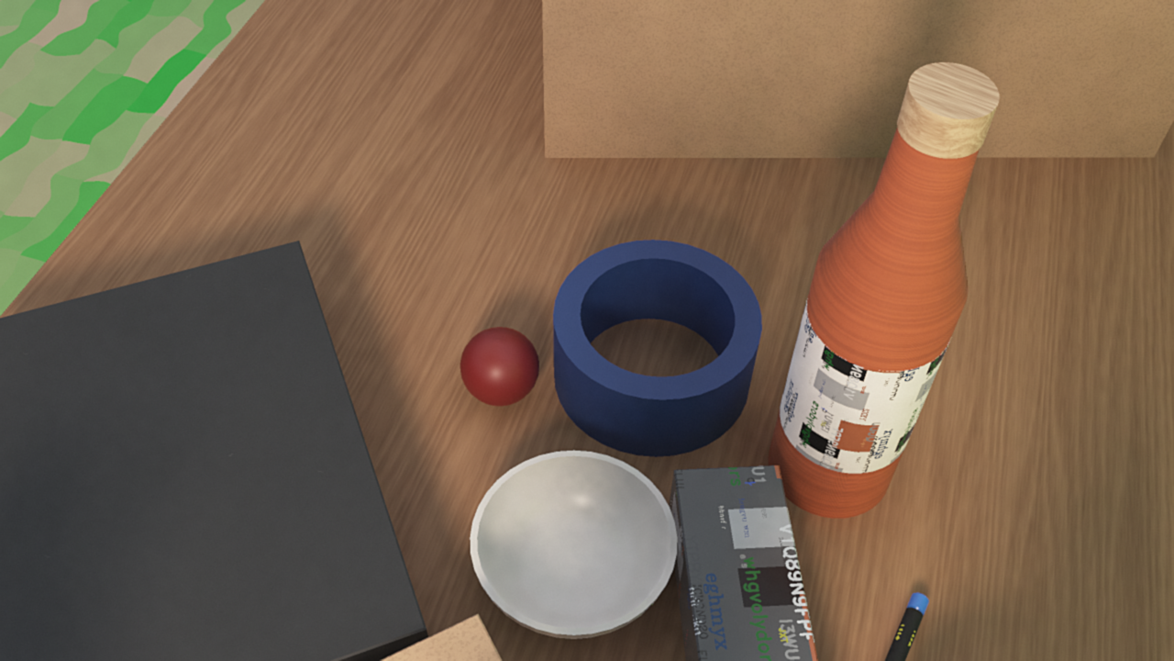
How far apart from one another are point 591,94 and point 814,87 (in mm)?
130

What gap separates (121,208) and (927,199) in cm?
47.4

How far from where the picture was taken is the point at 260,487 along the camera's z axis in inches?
19.37

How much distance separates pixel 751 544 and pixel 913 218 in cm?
16.1

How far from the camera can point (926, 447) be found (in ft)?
1.85

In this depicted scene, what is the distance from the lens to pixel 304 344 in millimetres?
543

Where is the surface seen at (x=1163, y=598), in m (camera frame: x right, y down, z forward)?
(0.262, 0.122, 0.515)

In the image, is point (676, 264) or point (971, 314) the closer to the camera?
point (676, 264)

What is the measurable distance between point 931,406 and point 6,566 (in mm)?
436

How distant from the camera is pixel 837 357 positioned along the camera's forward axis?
1.495ft

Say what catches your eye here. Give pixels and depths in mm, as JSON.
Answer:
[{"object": "bottle", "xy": [883, 304], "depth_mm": 427}]

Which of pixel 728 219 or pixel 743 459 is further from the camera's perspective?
pixel 728 219

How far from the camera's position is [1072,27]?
0.63 metres

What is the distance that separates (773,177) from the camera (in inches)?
27.13

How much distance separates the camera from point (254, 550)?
473 mm

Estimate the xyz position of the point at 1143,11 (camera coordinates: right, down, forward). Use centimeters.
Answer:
(30.6, -17.5, 62.3)

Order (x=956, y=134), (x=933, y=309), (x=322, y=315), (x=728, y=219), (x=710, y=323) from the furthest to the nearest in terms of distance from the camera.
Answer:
(x=728, y=219)
(x=710, y=323)
(x=322, y=315)
(x=933, y=309)
(x=956, y=134)

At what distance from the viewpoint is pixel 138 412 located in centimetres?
51.6
